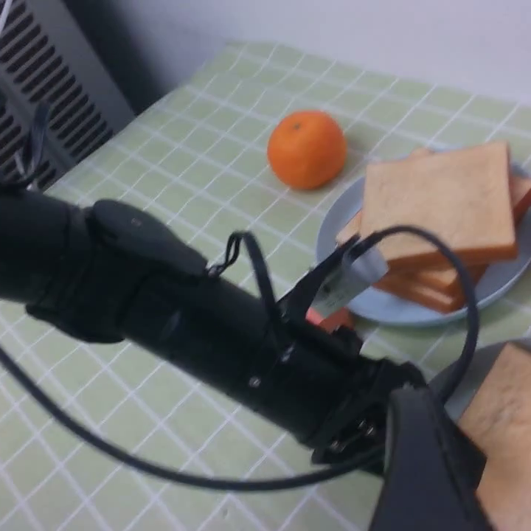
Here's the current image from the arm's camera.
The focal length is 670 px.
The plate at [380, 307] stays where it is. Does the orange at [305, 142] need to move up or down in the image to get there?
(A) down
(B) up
A
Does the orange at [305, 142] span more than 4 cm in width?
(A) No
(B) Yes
B
